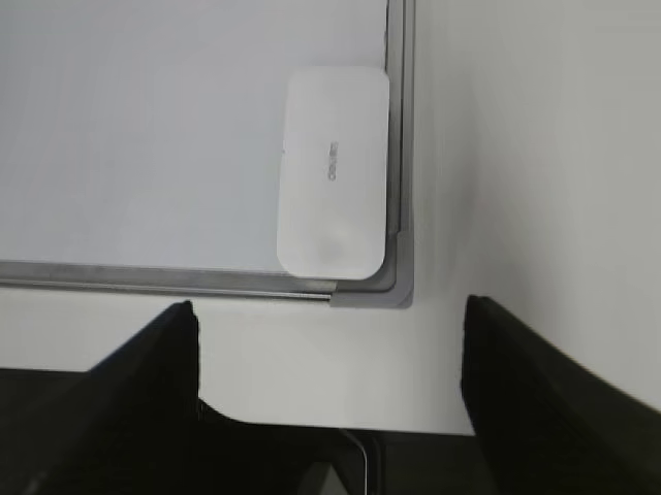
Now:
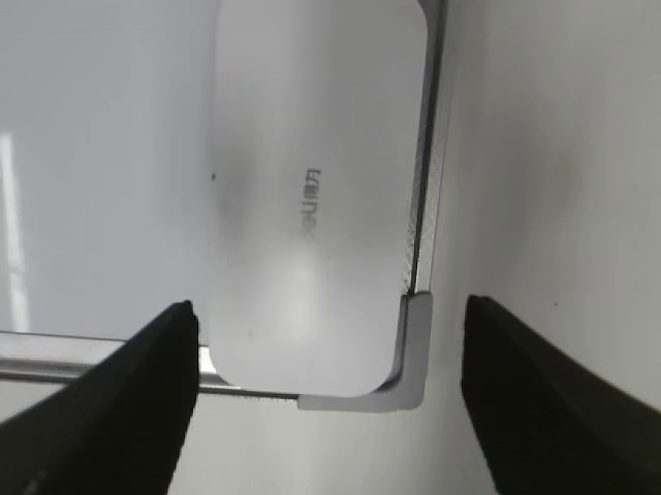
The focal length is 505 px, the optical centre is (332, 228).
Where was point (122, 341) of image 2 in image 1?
[220, 272]
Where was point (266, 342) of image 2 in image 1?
[309, 242]
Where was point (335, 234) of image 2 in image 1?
[348, 179]
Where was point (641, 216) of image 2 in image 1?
[539, 185]
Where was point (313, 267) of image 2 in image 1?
[336, 198]
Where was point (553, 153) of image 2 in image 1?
[478, 152]
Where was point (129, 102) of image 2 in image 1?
[239, 136]
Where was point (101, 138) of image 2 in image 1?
[222, 156]
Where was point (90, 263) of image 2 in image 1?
[207, 225]
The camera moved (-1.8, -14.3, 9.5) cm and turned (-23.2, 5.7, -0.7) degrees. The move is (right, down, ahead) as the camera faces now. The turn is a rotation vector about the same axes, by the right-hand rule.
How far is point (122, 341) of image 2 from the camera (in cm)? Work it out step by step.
Same point in image 1: (220, 272)
Lens distortion: small
Corrected for the turn = (220, 272) rotated by (23.2, -5.7, 0.7) degrees = (159, 58)
Disparity in y = 58 - 341 = -283 px
Pixels from centre = 58 - 228 = -170 px
Depth = (focal length × move down - pixels from centre × move ahead) / disparity = (505 × (-14.3) - (-170) × 9.5) / (-283) = (-7221.5 - (-1615)) / (-283) = -5606.5 / (-283) = 19.8 cm
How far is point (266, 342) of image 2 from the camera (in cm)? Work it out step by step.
Same point in image 1: (309, 242)
Lens distortion: small
Corrected for the turn = (309, 242) rotated by (23.2, -5.7, 0.7) degrees = (255, 26)
Disparity in y = 26 - 342 = -316 px
Pixels from centre = 26 - 228 = -202 px
Depth = (focal length × move down - pixels from centre × move ahead) / disparity = (505 × (-14.3) - (-202) × 9.5) / (-316) = (-7221.5 - (-1919)) / (-316) = -5302.5 / (-316) = 16.8 cm
